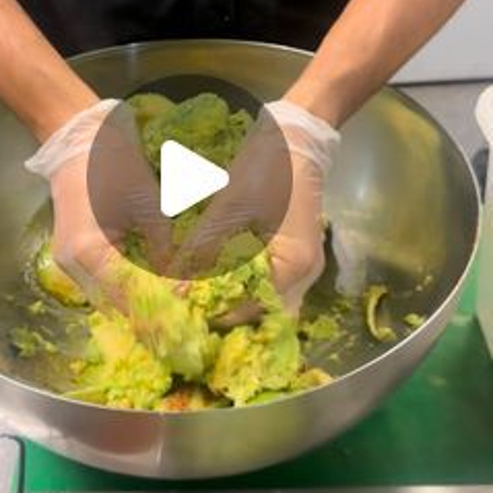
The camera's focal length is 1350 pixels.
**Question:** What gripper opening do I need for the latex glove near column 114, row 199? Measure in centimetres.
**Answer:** 8.1 centimetres

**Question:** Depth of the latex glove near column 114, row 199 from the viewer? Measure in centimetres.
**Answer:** 105.2 centimetres

